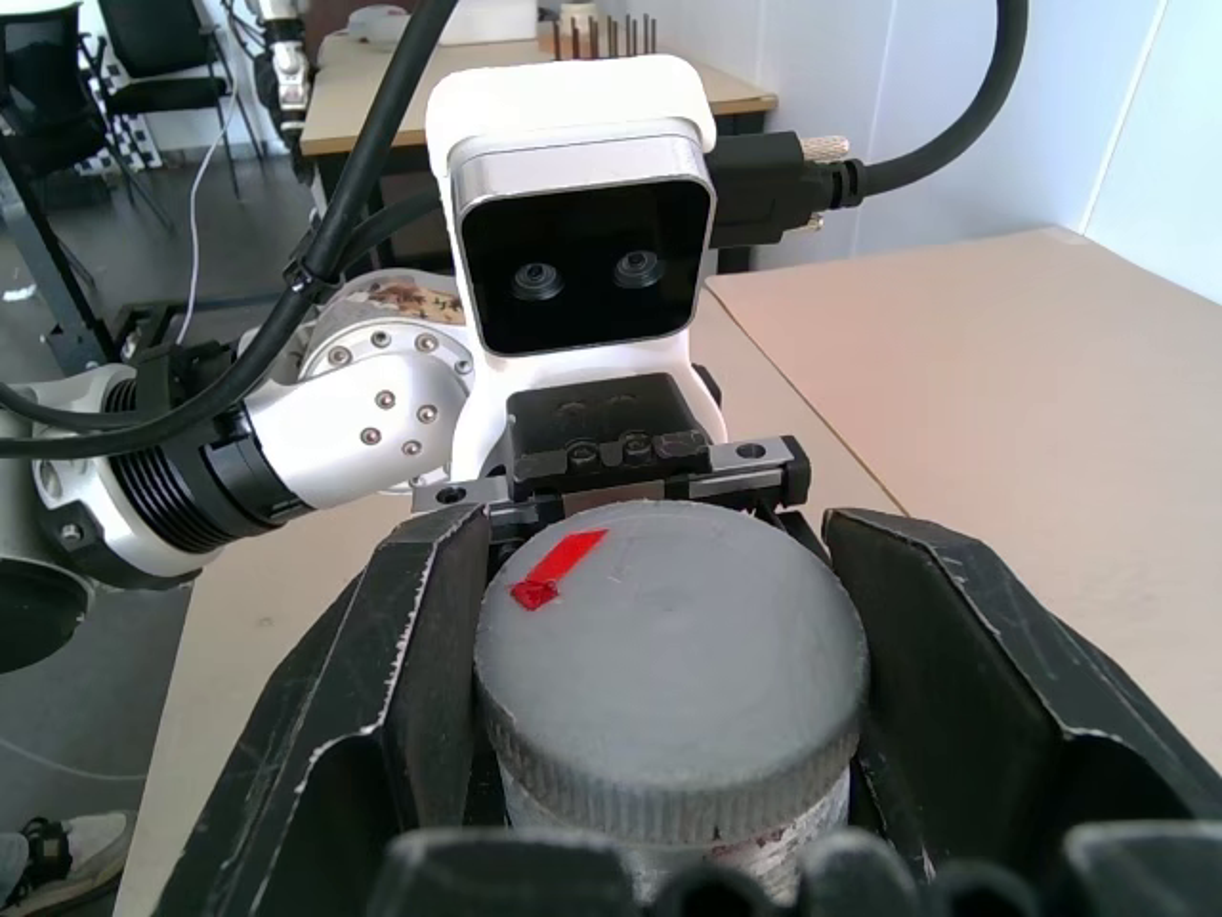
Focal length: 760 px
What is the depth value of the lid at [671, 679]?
8.1 centimetres
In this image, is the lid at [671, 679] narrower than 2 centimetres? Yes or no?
no
